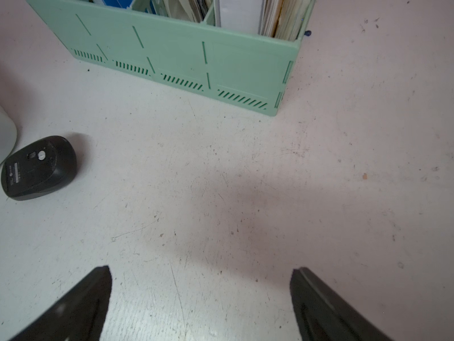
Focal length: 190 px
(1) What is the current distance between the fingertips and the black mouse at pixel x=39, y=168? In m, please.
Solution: 0.233 m
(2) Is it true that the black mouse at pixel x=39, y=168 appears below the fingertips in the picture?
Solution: no
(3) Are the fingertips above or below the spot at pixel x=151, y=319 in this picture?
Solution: above
